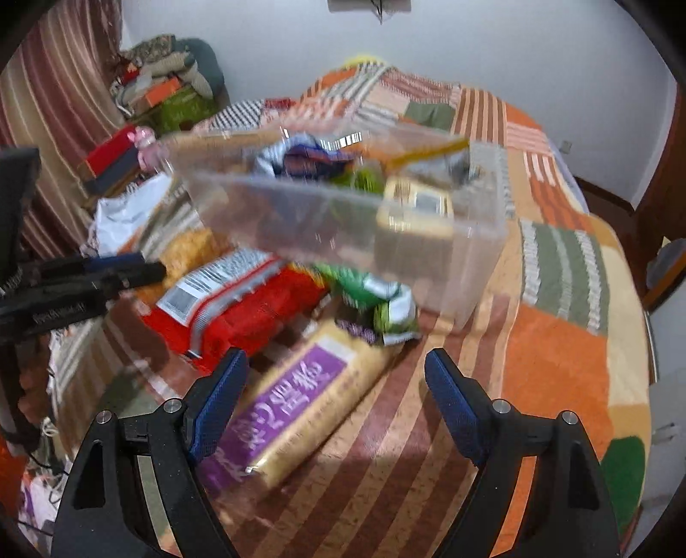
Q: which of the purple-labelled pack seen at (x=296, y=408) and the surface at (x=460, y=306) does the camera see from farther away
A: surface at (x=460, y=306)
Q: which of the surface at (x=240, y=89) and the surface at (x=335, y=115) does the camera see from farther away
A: surface at (x=240, y=89)
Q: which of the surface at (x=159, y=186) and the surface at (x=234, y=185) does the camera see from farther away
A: surface at (x=159, y=186)
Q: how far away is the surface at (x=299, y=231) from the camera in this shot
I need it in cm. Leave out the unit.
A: 17.2
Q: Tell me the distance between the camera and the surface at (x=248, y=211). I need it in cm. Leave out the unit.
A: 18.2
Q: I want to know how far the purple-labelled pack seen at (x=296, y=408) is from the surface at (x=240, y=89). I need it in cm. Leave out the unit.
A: 184.3
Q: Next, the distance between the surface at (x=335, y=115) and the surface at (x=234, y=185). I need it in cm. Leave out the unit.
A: 37.1
